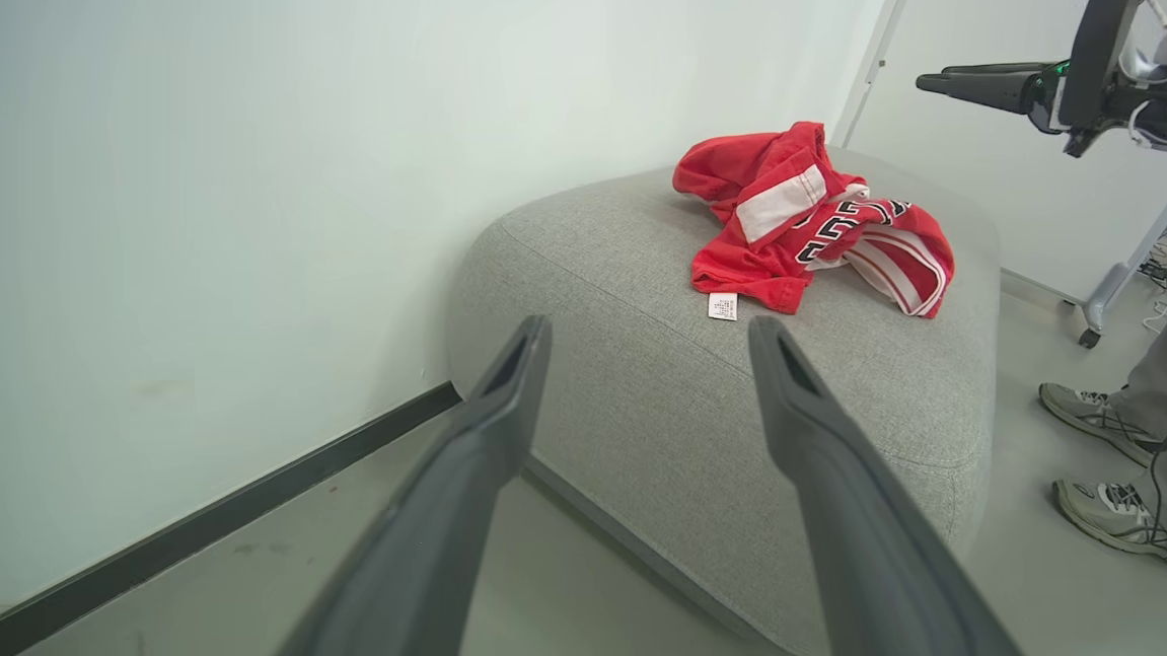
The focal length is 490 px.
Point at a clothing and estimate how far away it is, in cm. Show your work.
Position in the image: (799, 213)
Edge pixels: (811, 279), (817, 124)
Size in the image = √((817 - 811)² + (279 - 124)²) = 155 px
Physical size ≈ 15.0 cm
Depth = focal length · physical size / size in the image = 490 · 15.0 / 155 = 47.4 cm
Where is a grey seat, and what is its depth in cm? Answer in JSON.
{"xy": [651, 446], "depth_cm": 43.4}
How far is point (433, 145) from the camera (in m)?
0.484
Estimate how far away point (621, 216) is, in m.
0.537
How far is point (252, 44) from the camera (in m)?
0.326
